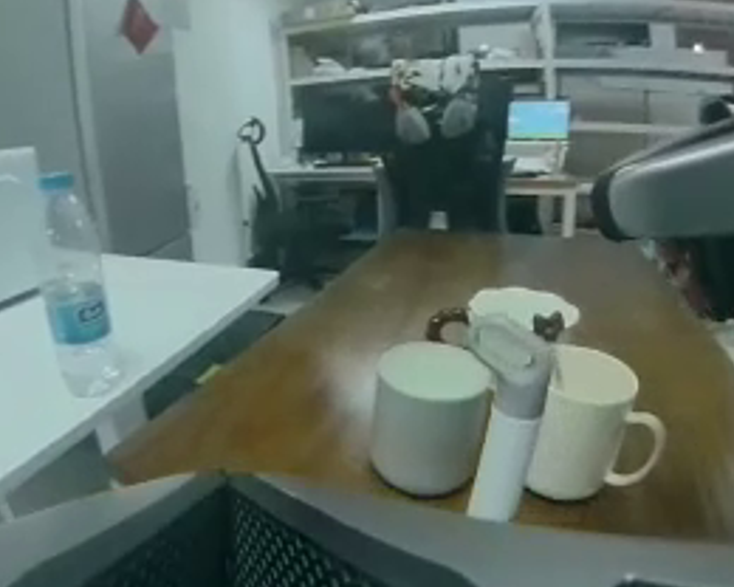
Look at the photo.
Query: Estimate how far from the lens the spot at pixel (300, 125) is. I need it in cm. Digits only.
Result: 327
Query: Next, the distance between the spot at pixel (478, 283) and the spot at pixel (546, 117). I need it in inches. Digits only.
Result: 84
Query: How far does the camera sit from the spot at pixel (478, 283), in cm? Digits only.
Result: 78
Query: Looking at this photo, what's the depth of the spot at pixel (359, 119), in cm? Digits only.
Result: 311
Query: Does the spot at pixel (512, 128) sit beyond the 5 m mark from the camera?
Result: no
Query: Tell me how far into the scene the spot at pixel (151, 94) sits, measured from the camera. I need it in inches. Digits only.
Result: 43
